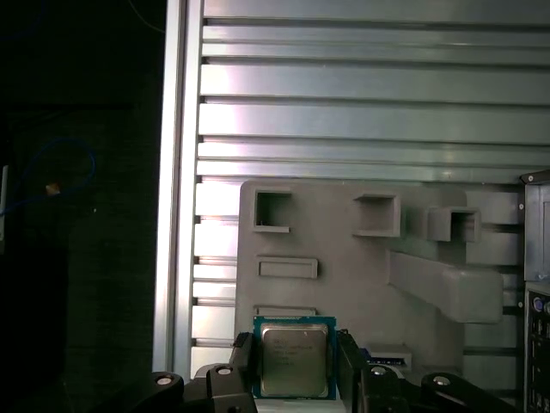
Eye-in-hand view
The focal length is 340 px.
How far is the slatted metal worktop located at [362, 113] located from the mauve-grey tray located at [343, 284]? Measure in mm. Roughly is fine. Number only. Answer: 168
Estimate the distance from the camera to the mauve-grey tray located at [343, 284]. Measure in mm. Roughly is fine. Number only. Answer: 323
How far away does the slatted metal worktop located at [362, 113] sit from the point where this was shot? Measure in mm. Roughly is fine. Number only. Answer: 335
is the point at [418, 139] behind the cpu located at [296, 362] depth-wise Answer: Yes
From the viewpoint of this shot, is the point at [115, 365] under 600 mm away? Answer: No
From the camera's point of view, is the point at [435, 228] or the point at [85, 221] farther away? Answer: point at [85, 221]
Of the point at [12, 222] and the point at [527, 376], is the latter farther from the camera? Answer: No
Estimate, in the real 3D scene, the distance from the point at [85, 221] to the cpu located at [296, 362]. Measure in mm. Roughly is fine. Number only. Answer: 1261
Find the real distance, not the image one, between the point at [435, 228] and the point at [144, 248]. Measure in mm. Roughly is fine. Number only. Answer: 1083
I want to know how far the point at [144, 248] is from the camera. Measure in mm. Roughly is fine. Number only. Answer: 1196
